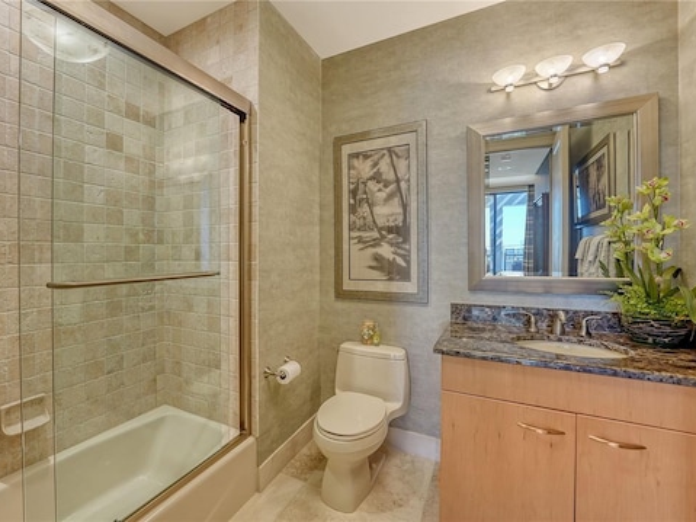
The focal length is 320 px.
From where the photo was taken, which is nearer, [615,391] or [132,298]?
[615,391]

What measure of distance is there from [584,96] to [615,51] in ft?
0.63

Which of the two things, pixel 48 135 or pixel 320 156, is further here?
pixel 320 156

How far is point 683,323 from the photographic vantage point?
148 cm

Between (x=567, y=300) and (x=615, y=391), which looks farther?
(x=567, y=300)

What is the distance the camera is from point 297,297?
2.00m

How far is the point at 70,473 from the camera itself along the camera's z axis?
3.87ft

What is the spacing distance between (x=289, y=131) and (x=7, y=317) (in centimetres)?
162

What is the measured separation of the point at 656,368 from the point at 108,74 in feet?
7.83

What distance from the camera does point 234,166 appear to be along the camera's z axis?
1.63 metres

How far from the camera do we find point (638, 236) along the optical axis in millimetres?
1655

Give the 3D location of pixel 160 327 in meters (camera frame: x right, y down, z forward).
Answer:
(-1.05, 0.37, 1.67)

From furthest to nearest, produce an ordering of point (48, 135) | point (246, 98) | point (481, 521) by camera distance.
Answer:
point (246, 98)
point (481, 521)
point (48, 135)

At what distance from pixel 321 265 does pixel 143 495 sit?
1.53m

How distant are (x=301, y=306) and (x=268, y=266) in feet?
1.40

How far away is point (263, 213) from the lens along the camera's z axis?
169 centimetres

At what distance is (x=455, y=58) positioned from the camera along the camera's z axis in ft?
6.44

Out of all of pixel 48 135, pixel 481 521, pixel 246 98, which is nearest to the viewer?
pixel 48 135

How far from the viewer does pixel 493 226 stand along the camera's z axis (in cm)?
187

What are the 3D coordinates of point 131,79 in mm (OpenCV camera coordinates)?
(-992, -826, 1352)

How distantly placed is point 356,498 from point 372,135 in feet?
6.64

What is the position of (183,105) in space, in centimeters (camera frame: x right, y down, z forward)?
(-83, -78, 152)

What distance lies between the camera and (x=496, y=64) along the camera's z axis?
6.26 feet
